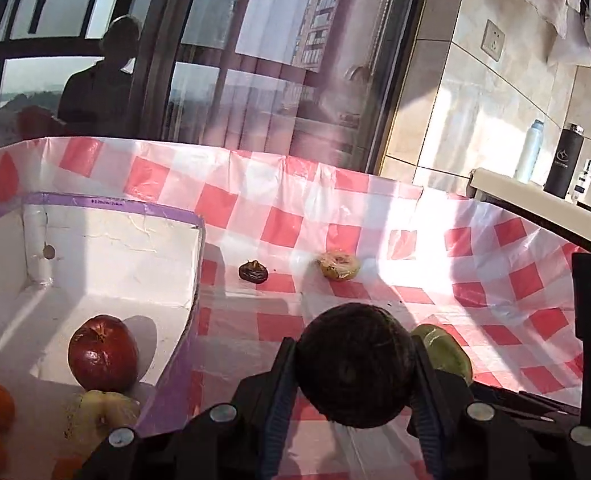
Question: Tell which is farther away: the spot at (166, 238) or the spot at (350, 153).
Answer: spot at (350, 153)

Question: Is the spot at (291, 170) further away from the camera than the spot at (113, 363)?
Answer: yes

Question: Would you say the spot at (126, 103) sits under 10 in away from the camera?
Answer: no

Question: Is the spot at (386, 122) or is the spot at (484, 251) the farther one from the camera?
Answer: spot at (386, 122)

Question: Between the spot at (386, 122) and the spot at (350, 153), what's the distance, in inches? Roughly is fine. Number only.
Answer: 5

